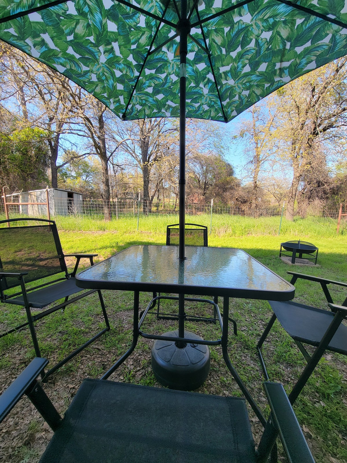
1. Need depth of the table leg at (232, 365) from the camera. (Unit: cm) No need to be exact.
109
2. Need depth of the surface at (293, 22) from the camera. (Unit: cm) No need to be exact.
116
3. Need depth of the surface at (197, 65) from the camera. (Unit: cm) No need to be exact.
146
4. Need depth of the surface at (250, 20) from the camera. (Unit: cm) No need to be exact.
117
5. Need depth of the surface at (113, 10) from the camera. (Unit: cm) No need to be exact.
118
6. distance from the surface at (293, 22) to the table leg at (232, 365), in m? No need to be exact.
1.75
